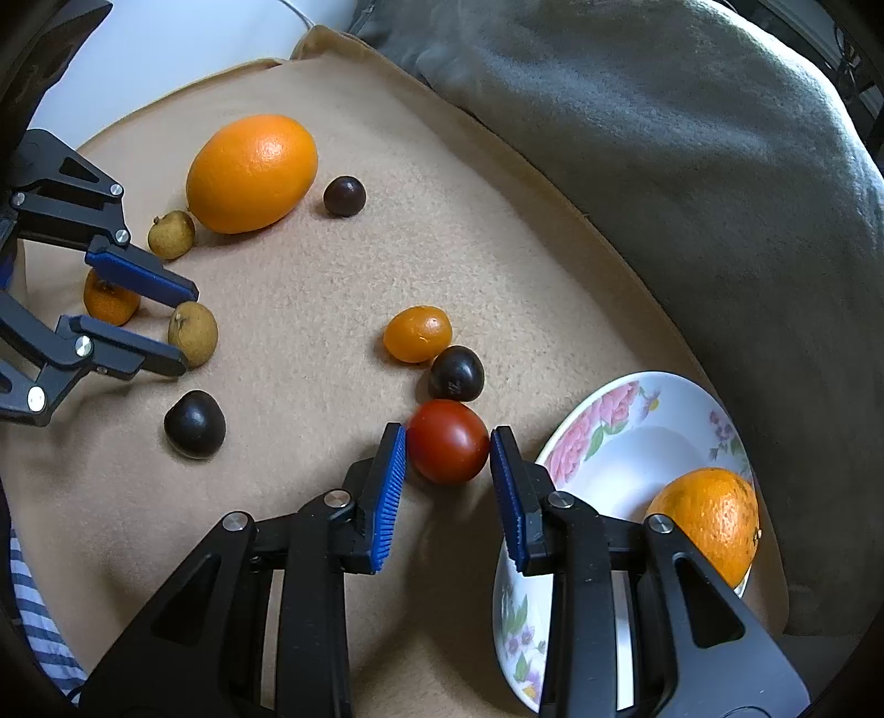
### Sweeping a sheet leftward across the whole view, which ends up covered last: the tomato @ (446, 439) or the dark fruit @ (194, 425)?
The dark fruit

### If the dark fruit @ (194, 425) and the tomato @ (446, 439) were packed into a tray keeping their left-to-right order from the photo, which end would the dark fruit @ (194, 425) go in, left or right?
Left

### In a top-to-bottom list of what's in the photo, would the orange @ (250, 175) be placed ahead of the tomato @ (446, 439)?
Yes

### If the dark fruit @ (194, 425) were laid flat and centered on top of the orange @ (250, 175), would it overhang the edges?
No

